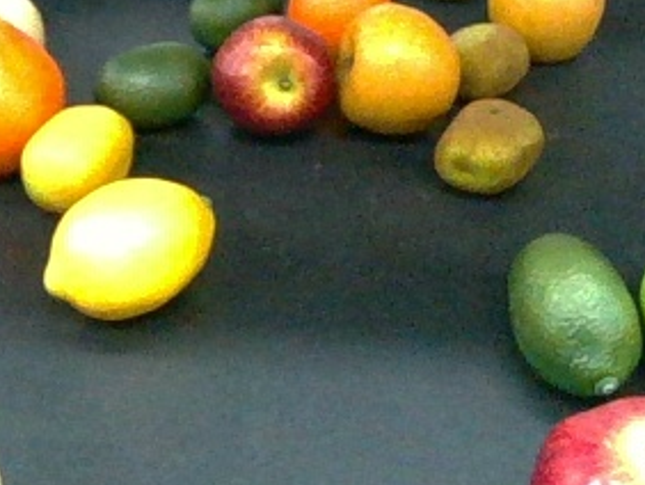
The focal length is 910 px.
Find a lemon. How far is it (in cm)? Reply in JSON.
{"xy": [129, 248], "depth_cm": 46.5}
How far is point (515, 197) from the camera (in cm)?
57.9
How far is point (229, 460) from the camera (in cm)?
40.8
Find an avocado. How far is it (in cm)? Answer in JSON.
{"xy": [572, 309], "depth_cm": 42.0}
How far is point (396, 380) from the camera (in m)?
0.446
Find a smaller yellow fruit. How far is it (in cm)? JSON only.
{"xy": [78, 156], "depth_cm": 54.1}
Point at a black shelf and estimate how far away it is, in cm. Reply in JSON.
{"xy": [300, 483], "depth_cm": 39.6}
